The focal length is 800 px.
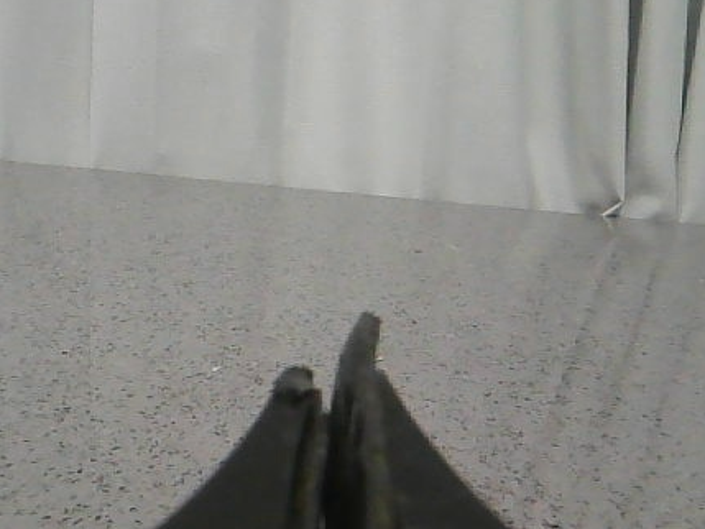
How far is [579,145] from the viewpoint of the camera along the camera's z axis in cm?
78.6

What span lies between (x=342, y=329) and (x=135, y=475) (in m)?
0.180

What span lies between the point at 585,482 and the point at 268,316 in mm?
206

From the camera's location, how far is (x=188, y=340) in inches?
16.67

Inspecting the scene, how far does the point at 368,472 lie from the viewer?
3.49 inches

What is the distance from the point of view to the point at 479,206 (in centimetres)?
80.0

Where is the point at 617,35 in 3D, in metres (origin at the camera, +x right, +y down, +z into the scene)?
(0.242, -0.210, 0.740)

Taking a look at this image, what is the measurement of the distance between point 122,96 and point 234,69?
0.109m

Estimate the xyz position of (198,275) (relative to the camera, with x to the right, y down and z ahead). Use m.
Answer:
(-0.101, 0.007, 0.524)

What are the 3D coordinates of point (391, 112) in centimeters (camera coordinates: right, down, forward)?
(3.8, -14.7, 77.7)

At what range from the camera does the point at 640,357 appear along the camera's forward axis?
1.523ft

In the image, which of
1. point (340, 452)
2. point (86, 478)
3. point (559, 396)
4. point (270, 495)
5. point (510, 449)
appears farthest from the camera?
point (559, 396)

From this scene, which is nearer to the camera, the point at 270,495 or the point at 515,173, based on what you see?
the point at 270,495

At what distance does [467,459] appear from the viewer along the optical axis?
0.339 m

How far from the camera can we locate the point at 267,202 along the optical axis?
0.729m

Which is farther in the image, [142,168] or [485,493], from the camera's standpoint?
[142,168]

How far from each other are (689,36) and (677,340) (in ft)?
1.300

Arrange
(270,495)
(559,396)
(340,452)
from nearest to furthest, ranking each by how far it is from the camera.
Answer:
(270,495), (340,452), (559,396)

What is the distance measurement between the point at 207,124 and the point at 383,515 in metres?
0.727

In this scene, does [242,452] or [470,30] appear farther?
[470,30]

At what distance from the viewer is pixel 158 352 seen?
0.407m

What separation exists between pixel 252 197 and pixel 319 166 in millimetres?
86

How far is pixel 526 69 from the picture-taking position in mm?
761
